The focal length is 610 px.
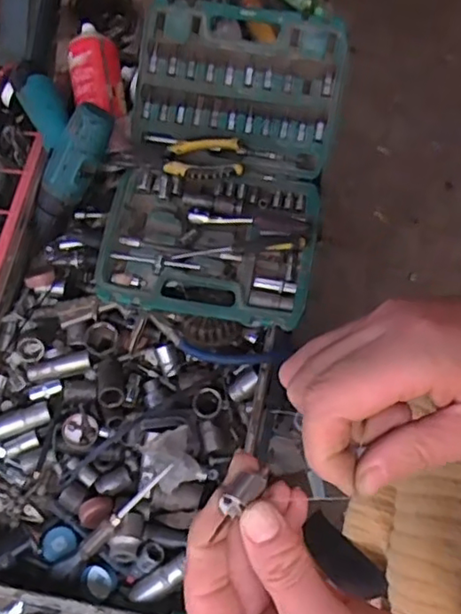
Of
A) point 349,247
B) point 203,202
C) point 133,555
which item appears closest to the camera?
point 133,555

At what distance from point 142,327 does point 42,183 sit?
0.210 m

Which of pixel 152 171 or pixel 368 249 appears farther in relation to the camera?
pixel 368 249

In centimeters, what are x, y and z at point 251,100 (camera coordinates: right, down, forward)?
(2.5, -24.5, 72.9)

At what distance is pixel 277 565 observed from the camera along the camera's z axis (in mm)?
232

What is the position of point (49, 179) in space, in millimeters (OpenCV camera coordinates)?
(-213, -150, 728)

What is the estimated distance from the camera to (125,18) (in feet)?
4.465

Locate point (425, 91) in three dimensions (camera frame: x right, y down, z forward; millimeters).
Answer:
(492, -544, 1540)

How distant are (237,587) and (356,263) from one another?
1.213m

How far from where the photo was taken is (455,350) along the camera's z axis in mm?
220

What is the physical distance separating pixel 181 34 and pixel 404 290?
95.7 centimetres

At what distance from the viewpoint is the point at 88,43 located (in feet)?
2.432

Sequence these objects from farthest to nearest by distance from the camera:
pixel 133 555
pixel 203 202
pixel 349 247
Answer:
pixel 349 247
pixel 203 202
pixel 133 555

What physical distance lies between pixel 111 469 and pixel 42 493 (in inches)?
3.32

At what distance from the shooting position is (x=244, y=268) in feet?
2.284

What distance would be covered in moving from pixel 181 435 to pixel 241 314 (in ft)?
0.513

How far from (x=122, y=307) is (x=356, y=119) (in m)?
0.986

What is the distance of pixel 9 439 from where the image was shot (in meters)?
0.707

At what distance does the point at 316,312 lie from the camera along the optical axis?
1485 mm

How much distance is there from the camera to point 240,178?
0.732 metres

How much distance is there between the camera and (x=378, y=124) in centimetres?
150.2

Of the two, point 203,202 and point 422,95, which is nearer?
point 203,202
